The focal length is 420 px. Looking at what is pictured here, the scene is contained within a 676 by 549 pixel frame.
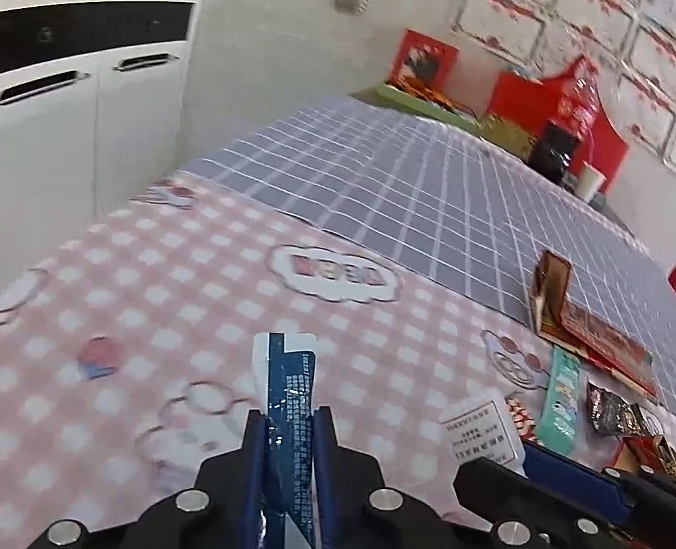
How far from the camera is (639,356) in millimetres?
336

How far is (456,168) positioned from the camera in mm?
645

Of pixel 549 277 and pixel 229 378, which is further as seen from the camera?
pixel 549 277

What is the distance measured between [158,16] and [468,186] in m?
1.106

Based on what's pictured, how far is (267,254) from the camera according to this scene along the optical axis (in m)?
0.285

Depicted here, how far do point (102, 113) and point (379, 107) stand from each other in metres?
0.799

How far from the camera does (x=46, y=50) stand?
0.702 m

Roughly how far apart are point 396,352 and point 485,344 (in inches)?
3.24

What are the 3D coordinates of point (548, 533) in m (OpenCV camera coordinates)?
(0.060, 0.067, 0.087)

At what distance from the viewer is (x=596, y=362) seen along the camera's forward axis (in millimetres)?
309

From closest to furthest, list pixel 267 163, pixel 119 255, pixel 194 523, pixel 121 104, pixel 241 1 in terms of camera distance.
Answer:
1. pixel 194 523
2. pixel 119 255
3. pixel 267 163
4. pixel 121 104
5. pixel 241 1

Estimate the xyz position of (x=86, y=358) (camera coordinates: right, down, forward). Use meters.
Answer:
(-0.119, 0.038, 0.170)

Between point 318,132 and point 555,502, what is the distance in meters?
0.535

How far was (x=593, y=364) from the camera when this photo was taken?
1.057ft

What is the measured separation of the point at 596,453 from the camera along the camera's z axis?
0.772ft

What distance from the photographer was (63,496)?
4.57 inches

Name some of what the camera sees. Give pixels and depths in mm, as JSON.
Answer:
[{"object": "pink checked tablecloth", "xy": [123, 331], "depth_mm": 191}, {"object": "white cabinet", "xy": [50, 137], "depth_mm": 852}]

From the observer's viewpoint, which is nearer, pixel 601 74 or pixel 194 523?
pixel 194 523
